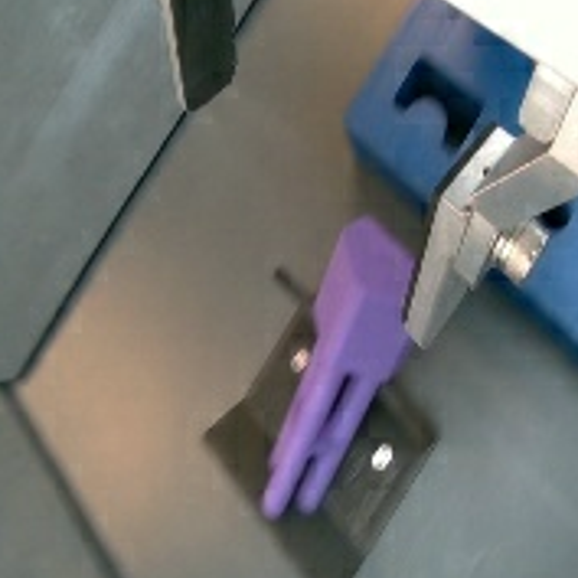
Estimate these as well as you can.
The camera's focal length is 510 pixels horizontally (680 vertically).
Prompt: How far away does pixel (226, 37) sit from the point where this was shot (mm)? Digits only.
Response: 153

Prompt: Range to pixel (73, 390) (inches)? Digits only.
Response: 17

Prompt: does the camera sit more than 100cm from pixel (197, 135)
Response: No.

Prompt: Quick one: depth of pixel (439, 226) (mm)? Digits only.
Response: 123

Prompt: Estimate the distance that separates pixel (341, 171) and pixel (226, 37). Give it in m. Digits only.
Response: 0.25

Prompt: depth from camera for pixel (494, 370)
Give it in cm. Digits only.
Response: 34

